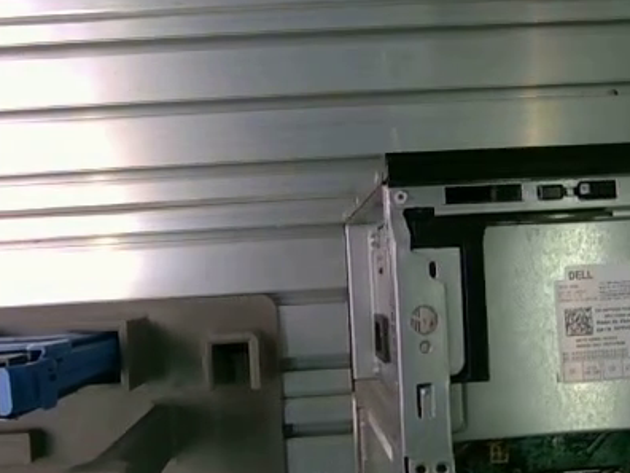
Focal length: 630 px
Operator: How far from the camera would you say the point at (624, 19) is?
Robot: 40.2 cm
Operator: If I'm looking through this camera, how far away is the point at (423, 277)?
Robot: 21.0 cm
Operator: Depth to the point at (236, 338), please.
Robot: 33.4 cm
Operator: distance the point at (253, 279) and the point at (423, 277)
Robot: 18.5 cm
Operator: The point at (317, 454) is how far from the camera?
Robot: 37.3 cm
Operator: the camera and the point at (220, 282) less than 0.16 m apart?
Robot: nope
